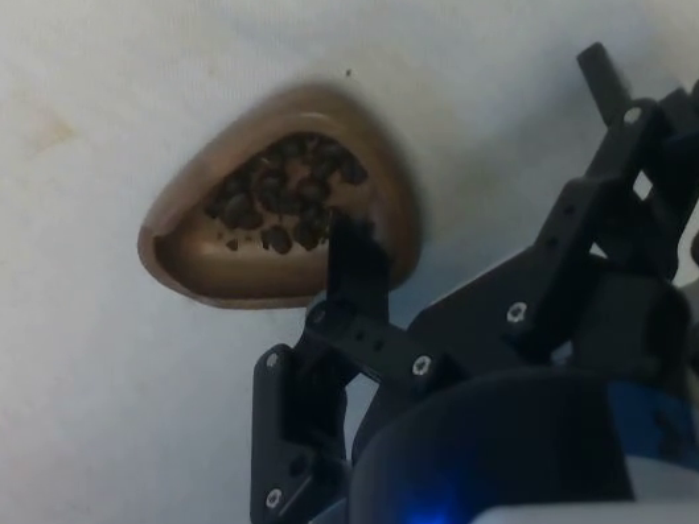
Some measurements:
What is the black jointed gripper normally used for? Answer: Grasping and moving objects
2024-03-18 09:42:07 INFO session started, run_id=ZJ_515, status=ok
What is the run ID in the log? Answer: The run ID is ZJ_515.
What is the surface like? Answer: It is a pale, whitish surface with a few faint stains.
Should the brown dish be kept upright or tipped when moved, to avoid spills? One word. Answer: Upright
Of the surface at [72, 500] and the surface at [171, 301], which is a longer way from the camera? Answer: The surface at [72, 500].
